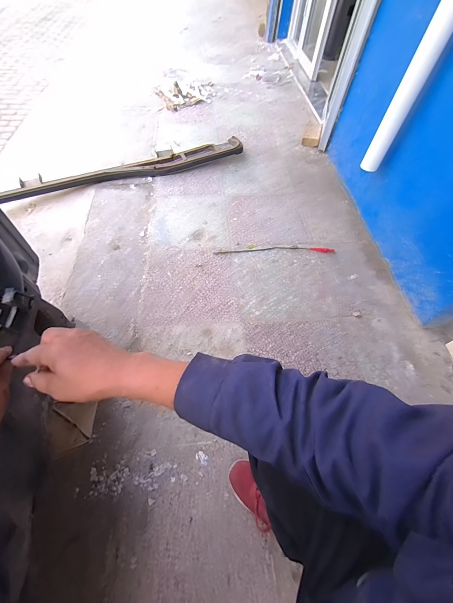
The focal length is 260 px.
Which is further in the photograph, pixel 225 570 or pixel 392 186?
pixel 392 186

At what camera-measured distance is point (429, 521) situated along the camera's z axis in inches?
7.40

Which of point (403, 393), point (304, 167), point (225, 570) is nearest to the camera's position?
point (225, 570)

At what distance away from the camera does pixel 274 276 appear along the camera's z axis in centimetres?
113.5

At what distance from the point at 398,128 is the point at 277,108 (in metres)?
1.314

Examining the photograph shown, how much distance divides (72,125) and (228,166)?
1395mm

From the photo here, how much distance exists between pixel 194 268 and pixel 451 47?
3.760ft

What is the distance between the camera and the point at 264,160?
5.438 ft

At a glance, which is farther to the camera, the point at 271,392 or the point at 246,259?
the point at 246,259

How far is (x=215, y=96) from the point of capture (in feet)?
7.011

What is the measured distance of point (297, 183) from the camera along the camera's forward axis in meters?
1.518

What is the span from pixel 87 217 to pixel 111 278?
0.447 meters

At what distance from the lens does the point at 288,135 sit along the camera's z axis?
1.803 m

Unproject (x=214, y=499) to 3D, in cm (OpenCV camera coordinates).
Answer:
(-3.2, 53.8, 71.2)

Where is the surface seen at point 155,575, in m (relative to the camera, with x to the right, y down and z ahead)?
(-0.170, 0.655, 0.629)

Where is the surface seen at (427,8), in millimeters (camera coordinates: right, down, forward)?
(675, -988, 885)

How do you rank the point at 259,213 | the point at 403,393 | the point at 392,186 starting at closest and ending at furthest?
the point at 403,393, the point at 392,186, the point at 259,213

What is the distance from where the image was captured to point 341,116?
4.925 feet

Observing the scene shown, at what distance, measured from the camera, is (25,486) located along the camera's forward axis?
0.489 m

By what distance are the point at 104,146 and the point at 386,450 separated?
2135mm

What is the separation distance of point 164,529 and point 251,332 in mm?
616

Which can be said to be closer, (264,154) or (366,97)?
(366,97)

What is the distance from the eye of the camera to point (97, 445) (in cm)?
77.1
